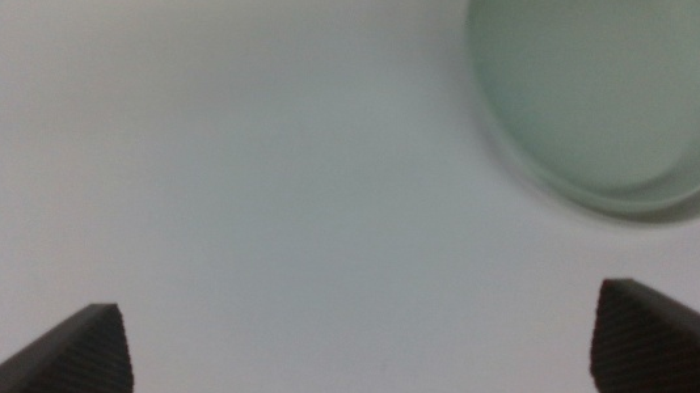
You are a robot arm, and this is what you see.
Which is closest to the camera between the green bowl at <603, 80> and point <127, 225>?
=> point <127, 225>
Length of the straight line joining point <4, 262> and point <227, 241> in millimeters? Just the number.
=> 126
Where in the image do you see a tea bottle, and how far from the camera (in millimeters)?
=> not visible
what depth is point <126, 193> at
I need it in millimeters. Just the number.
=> 356
